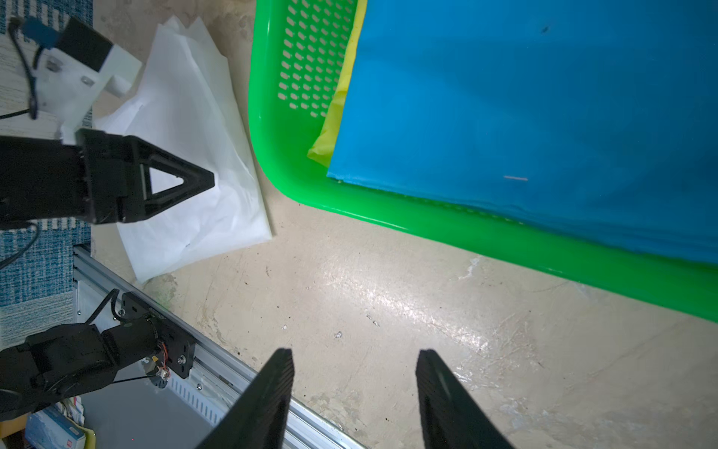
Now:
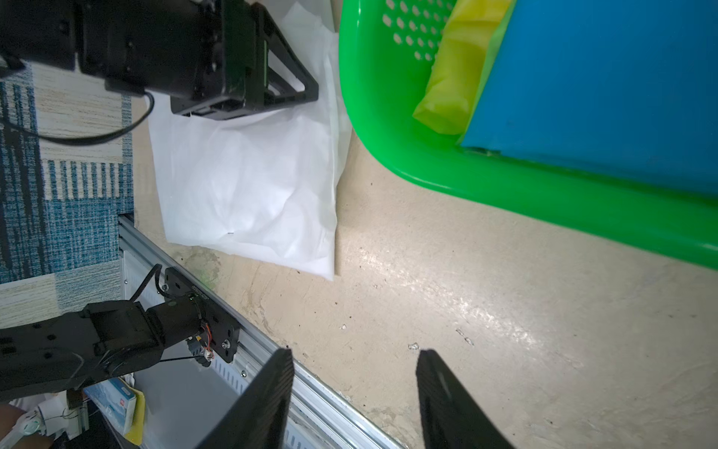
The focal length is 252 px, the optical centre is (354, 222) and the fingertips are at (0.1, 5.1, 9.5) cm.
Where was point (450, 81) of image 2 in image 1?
[329, 134]
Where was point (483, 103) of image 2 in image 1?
[335, 151]
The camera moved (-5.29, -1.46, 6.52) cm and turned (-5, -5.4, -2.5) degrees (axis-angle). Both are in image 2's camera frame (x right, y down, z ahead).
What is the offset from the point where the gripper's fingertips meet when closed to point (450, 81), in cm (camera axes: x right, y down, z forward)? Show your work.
Same point in image 1: (329, 134)
Lens distortion: small
Without the rotation = (329, 134) rotated by (5, 5.4, 2.5) degrees = (357, 108)
Shift in x = 357 - 450 = -93 px
Pixels from centre = 357 - 354 = 3 px
Depth = (focal length · move right - pixels from centre · move ahead) / shift = (252 · (-5.29) - 3 · 6.52) / (-93) = (-1333.08 - 19.56) / (-93) = -1352.64 / (-93) = 14.5 cm
Right of the camera ≈ 5.5 cm
Down from the camera ≈ -7.6 cm
Offset = (right, down, depth) - fingertips = (5.5, -7.6, 14.5) - (0.1, 5.1, 9.5) = (5.4, -12.7, 5.0) cm
Between the fingers? no
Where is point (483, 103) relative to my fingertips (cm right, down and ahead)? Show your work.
Same point in image 1: (335, 151)
Lens distortion: small
Without the rotation = (335, 151) rotated by (5, 5.4, 2.5) degrees = (362, 127)
Shift in x = 362 - 483 = -121 px
Pixels from centre = 362 - 354 = 8 px
Depth = (focal length · move right - pixels from centre · move ahead) / shift = (252 · (-5.29) - 8 · 6.52) / (-121) = (-1333.08 - 52.16) / (-121) = -1385.24 / (-121) = 11.4 cm
Right of the camera ≈ 5.8 cm
Down from the camera ≈ -5.0 cm
Offset = (right, down, depth) - fingertips = (5.8, -5.0, 11.4) - (0.1, 5.1, 9.5) = (5.7, -10.1, 1.9) cm
Between the fingers? no
